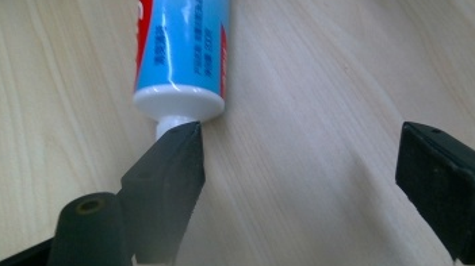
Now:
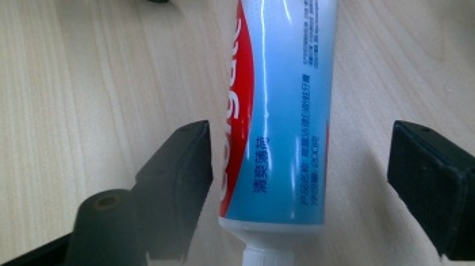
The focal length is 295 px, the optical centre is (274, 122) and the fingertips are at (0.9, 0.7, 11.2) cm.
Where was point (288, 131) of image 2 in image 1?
[182, 22]
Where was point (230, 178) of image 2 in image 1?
[138, 63]
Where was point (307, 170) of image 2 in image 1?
[200, 51]
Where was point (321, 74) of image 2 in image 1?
out of view
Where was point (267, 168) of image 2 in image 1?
[165, 48]
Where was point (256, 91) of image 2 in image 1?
out of view
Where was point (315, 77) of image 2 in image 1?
out of view
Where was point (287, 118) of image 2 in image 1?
[182, 12]
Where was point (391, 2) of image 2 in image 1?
out of view
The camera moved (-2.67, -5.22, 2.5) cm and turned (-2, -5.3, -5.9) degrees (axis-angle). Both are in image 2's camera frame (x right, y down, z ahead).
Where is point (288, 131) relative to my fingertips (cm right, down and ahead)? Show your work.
Match in image 1: (182, 22)
Lens distortion: small
With the camera's turn undone = (182, 22) rotated by (2, 5.3, 5.9) degrees = (221, 5)
Disparity in y = 5 − 131 = -126 px
Pixels from centre = 5 − 122 = -117 px
Depth = (focal length × move down − pixels from centre × move ahead) / disparity = (295 × (-5.22) − (-117) × 2.5) / (-126) = (-1539.9 − (-292.5)) / (-126) = -1247.4 / (-126) = 9.9 cm
Right of the camera = (x − centre x) × depth / focal length = (288 − 274) × 9.9 / 295 = 0.5 cm
Down from the camera = (y − centre y) × depth / focal length = (131 − 122) × 9.9 / 295 = 0.3 cm
Offset = (right, down, depth) − fingertips = (0.5, 0.3, 9.9) − (0.9, 0.7, 11.2) = (-0.4, -0.4, -1.3) cm
If I closed now, would that point be between the fingertips? yes
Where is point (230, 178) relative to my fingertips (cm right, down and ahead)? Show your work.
Match in image 1: (138, 63)
Lens distortion: small
With the camera's turn undone = (138, 63) rotated by (2, 5.3, 5.9) degrees = (176, 43)
Disparity in y = 43 − 178 = -135 px
Pixels from centre = 43 − 122 = -79 px
Depth = (focal length × move down − pixels from centre × move ahead) / disparity = (295 × (-5.22) − (-79) × 2.5) / (-135) = (-1539.9 − (-197.5)) / (-135) = -1342.4 / (-135) = 9.9 cm
Right of the camera = (x − centre x) × depth / focal length = (230 − 274) × 9.9 / 295 = -1.5 cm
Down from the camera = (y − centre y) × depth / focal length = (178 − 122) × 9.9 / 295 = 1.9 cm
Offset = (right, down, depth) − fingertips = (-1.5, 1.9, 9.9) − (0.9, 0.7, 11.2) = (-2.4, 1.2, -1.3) cm
If I closed now, would that point be between the fingertips? maybe
